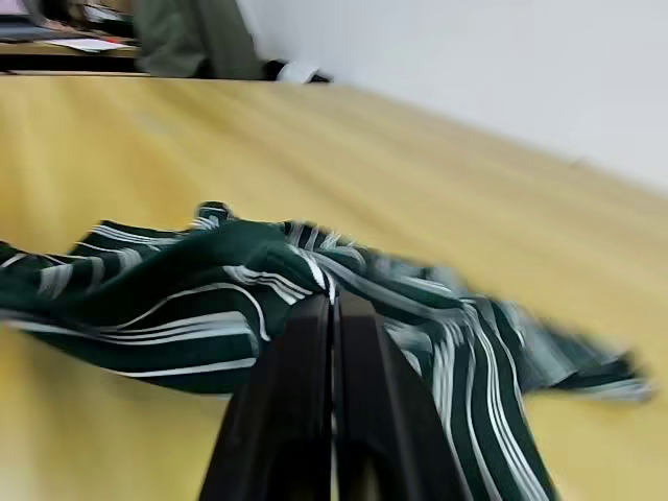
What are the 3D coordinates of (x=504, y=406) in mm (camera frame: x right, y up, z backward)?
(95, -76, -176)

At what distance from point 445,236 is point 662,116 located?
0.491m

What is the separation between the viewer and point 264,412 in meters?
0.060

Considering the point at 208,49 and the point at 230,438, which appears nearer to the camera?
the point at 230,438

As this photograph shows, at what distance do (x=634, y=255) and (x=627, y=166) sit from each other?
0.303 m

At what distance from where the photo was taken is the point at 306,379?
0.211 ft

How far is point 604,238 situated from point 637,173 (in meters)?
0.287

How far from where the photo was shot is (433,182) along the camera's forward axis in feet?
1.468

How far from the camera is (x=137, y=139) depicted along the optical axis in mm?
410

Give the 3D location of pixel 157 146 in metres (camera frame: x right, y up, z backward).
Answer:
(-0.223, 0.157, -0.401)

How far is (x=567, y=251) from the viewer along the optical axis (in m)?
0.345

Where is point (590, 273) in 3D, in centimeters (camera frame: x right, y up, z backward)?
(25.4, -0.3, -31.4)

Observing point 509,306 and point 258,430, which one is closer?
point 258,430

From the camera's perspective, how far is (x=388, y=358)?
0.068 m

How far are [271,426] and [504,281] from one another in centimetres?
28.0

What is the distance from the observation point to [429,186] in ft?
1.426

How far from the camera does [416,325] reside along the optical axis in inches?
8.26

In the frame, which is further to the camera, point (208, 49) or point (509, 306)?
point (208, 49)

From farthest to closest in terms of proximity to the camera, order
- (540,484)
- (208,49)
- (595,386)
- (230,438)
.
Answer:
(208,49) > (595,386) > (540,484) > (230,438)

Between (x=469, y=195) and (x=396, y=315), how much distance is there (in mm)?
286

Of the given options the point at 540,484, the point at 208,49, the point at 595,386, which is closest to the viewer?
the point at 540,484

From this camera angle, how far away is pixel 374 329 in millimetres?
74

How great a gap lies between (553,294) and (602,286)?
6.7 centimetres
